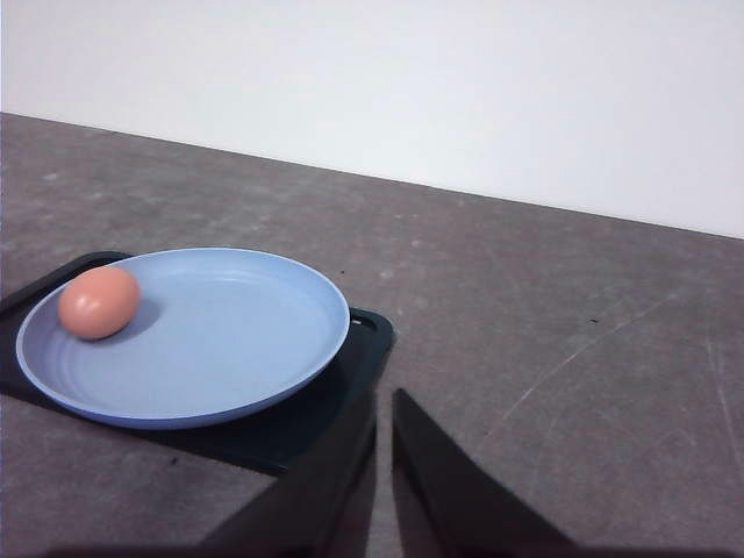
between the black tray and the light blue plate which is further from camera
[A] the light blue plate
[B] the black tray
[A]

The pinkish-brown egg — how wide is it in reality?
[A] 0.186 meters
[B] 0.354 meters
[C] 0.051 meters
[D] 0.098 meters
[C]

